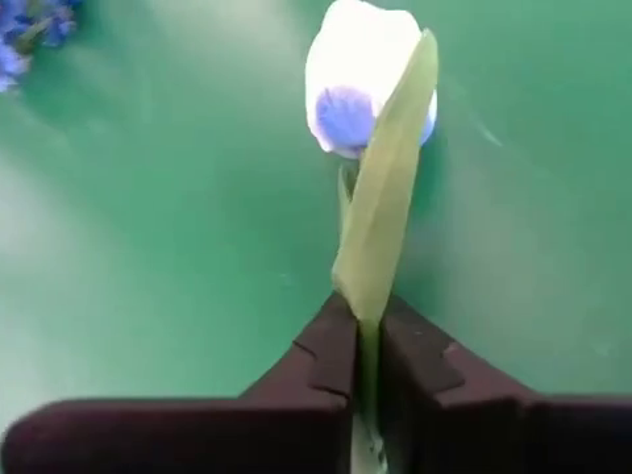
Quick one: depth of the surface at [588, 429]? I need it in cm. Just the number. 3.3
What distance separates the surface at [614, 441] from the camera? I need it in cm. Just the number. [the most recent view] 3.4
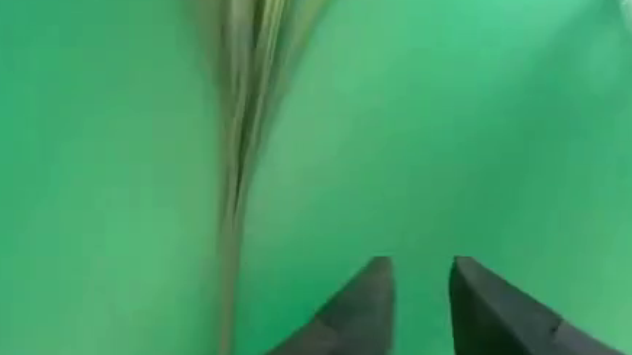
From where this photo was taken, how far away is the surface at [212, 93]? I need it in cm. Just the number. 16.4
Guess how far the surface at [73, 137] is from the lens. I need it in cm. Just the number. 15.7
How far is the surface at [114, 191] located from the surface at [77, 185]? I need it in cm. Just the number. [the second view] 1.1
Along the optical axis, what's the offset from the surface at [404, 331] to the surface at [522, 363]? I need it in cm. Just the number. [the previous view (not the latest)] 4.1
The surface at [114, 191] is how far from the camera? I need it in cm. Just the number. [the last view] 15.6
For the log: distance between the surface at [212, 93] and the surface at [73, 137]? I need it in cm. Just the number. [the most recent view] 4.5
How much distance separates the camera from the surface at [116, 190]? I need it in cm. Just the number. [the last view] 15.6
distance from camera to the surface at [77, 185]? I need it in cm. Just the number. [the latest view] 15.5
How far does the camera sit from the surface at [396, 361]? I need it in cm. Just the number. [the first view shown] 7.4
